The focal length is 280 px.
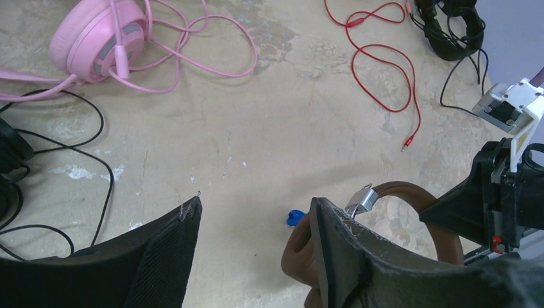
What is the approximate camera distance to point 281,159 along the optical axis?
15.69 inches

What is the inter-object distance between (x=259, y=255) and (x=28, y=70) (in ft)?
1.146

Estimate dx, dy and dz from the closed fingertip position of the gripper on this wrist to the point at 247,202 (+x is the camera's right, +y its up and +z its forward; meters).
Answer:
(-0.030, -0.036, 0.218)

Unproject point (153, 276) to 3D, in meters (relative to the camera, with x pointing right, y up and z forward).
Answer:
(-0.039, -0.038, 0.087)

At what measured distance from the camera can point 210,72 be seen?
1.290 feet

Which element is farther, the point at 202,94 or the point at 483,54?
the point at 483,54

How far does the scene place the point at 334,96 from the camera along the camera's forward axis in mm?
461

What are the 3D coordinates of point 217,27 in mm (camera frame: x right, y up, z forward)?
(-89, 196, 415)

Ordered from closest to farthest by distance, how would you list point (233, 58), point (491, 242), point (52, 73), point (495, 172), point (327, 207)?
point (327, 207)
point (495, 172)
point (491, 242)
point (52, 73)
point (233, 58)

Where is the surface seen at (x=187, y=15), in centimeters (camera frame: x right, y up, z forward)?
(-13.1, 20.8, 40.2)

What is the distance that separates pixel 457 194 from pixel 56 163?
0.440 m

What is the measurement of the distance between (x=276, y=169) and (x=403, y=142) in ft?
0.825

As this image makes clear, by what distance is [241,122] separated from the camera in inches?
15.38

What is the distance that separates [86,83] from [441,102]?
0.594 metres

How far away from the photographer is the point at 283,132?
0.411 m

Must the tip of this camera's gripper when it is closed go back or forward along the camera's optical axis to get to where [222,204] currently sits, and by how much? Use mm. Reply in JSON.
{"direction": "forward", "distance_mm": 206}

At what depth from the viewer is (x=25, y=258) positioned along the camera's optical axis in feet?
0.899

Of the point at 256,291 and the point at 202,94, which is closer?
the point at 256,291

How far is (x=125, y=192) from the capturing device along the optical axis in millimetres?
318

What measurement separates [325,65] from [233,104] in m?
0.185

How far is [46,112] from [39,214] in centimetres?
11.4

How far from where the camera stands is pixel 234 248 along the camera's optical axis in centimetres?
34.6

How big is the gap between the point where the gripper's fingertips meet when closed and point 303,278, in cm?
13.9

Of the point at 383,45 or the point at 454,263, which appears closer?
the point at 454,263

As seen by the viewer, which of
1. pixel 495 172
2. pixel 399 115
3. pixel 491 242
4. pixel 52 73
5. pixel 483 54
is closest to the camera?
pixel 495 172

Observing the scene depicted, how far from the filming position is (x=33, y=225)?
28.1 cm

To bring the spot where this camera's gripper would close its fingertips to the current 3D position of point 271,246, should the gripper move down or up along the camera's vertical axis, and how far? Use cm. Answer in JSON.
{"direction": "down", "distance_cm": 9.3}
